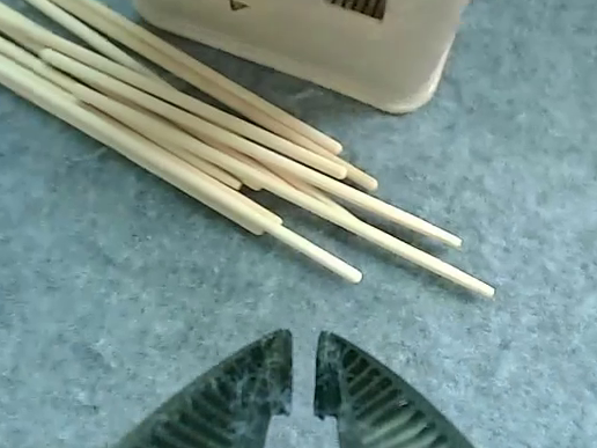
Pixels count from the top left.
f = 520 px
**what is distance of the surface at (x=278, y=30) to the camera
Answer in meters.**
0.21

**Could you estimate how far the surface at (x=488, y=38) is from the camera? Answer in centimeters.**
24

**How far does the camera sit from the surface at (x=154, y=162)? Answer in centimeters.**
22

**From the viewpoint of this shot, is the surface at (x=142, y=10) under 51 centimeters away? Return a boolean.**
True

